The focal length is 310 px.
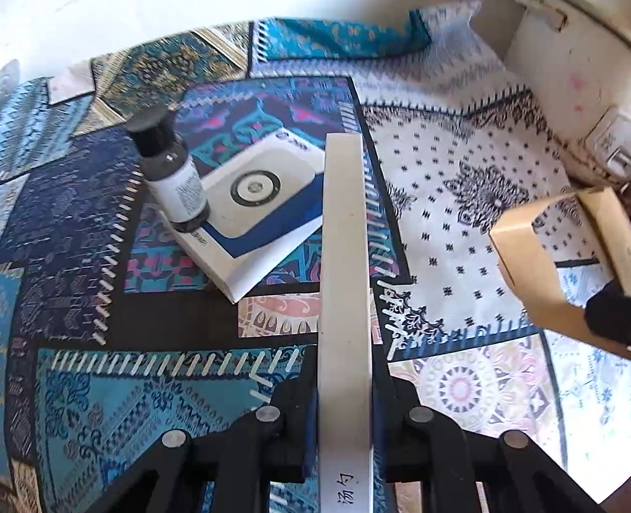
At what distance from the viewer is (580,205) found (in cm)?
25.1

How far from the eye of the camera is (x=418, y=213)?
0.733 ft

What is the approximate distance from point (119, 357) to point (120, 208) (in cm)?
12.2

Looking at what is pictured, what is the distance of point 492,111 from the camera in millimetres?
283

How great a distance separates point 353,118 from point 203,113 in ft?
0.50

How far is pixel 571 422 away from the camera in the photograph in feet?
0.47

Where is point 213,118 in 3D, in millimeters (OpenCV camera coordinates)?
(-103, -137, 277)

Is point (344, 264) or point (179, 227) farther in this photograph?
point (179, 227)

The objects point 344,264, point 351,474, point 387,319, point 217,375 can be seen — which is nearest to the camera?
point 351,474

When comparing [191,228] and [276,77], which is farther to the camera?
[276,77]

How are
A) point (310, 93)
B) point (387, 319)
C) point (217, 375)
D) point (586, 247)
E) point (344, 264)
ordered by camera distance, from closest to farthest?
point (344, 264) < point (217, 375) < point (387, 319) < point (586, 247) < point (310, 93)

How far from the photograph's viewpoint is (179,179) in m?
0.14

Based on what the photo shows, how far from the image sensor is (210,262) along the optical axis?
0.16 m

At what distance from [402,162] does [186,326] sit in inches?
8.31

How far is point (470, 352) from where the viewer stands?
0.562ft

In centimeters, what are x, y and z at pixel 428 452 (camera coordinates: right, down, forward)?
(2.6, 4.6, 6.0)

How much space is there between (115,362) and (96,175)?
0.612 feet

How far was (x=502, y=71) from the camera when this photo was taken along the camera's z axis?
0.770 feet

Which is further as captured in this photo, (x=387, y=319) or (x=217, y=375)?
(x=387, y=319)

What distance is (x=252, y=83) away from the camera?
315 millimetres

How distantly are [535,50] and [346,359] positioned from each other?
362 mm

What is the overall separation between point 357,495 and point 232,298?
0.13 metres

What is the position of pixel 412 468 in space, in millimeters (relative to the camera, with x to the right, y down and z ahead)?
(22, 50, 58)
